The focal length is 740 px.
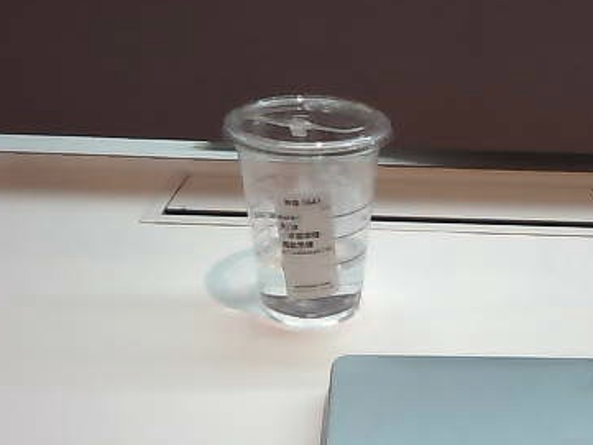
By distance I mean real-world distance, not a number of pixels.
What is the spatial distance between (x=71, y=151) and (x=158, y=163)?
8.7 cm

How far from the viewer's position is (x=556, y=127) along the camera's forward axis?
675 mm

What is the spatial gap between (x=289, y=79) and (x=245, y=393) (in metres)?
0.36

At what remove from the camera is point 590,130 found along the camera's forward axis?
67.3 cm

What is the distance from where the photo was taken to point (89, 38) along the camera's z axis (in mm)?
694

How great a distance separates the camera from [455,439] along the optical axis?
1.074 feet

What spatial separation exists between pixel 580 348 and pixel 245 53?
1.315 feet

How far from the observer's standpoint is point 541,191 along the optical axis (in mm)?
664

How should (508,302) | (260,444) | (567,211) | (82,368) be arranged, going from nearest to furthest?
(260,444), (82,368), (508,302), (567,211)

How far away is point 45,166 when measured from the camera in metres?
0.75

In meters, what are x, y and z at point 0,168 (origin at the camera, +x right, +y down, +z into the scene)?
(-0.272, -0.049, 0.743)

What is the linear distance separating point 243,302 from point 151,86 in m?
0.29

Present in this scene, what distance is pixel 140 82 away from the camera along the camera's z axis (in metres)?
0.71

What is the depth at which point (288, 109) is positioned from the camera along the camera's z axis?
454mm

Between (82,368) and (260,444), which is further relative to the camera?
(82,368)

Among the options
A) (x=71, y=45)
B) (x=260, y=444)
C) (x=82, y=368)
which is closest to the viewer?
(x=260, y=444)

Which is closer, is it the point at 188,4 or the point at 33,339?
the point at 33,339

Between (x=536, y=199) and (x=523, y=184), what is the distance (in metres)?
0.04

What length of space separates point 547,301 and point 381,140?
167mm

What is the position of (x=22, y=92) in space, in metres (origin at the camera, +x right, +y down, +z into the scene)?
(-0.246, -0.117, 0.728)

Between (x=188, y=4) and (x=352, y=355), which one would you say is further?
(x=188, y=4)

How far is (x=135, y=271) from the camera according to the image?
538 millimetres

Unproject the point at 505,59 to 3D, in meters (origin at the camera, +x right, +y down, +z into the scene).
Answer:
(0.184, -0.144, 0.652)
